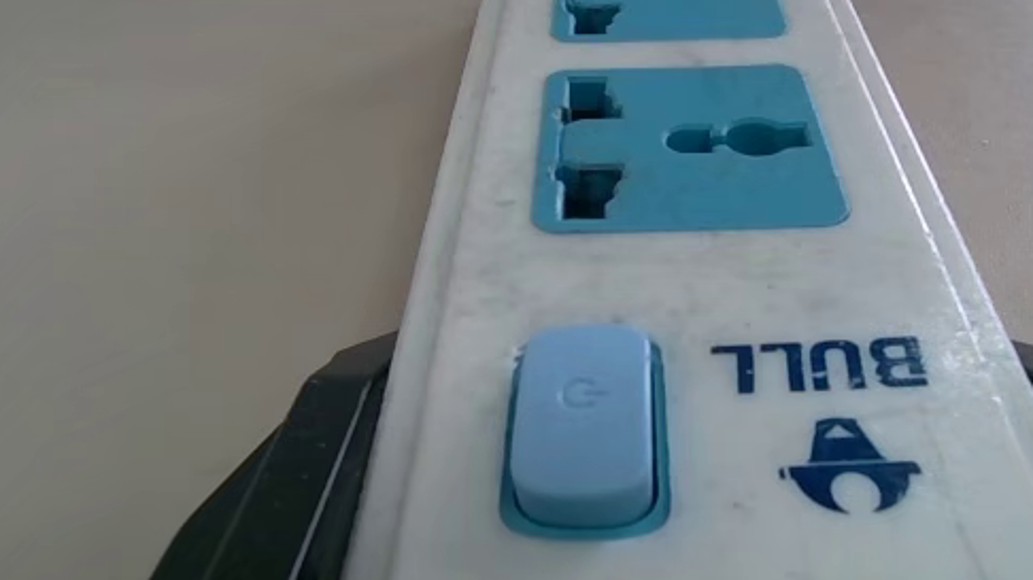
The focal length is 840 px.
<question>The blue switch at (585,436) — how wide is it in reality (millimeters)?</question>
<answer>12 mm</answer>
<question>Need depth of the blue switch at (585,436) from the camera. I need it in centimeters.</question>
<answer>6.5 cm</answer>
